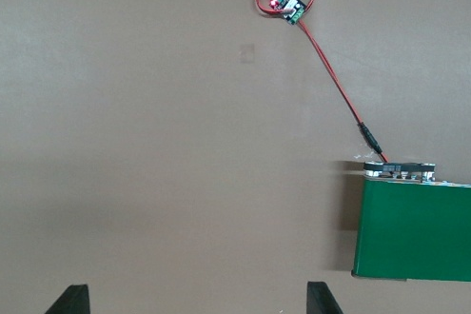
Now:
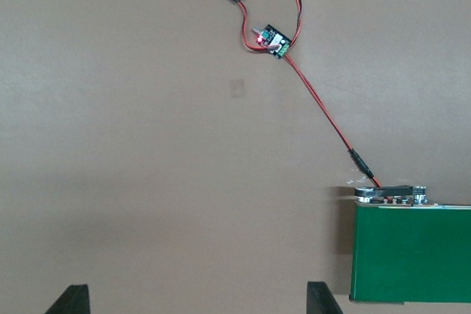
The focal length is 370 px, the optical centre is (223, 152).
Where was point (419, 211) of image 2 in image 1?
[427, 188]
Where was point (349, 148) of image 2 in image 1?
[359, 122]
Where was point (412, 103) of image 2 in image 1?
[425, 78]
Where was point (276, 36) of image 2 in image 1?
[291, 0]
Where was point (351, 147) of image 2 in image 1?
[361, 120]
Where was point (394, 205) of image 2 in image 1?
[403, 180]
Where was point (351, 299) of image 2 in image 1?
[354, 274]
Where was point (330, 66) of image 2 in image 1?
[345, 35]
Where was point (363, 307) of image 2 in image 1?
[366, 283]
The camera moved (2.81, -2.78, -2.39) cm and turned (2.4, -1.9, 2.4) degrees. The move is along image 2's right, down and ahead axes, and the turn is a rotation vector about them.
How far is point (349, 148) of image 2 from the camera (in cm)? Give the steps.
In image 1: (359, 122)
Lens distortion: small
With the camera's turn undone = (359, 122) rotated by (-2.4, 1.9, -2.4) degrees = (372, 131)
Disparity in x = 372 - 349 = 23 px
Pixels from centre = 372 - 223 = 149 px
Depth = (focal length × move right - pixels from centre × move ahead) / disparity = (370 × 2.81 - 149 × (-2.39)) / 23 = (1039.7 - (-356.11)) / 23 = 1395.81 / 23 = 60.7 cm
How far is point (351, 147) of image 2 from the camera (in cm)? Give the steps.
In image 1: (361, 120)
Lens distortion: small
With the camera's turn undone = (361, 120) rotated by (-2.4, 1.9, -2.4) degrees = (374, 129)
Disparity in x = 374 - 351 = 23 px
Pixels from centre = 374 - 223 = 151 px
Depth = (focal length × move right - pixels from centre × move ahead) / disparity = (370 × 2.81 - 151 × (-2.39)) / 23 = (1039.7 - (-360.89)) / 23 = 1400.59 / 23 = 60.9 cm
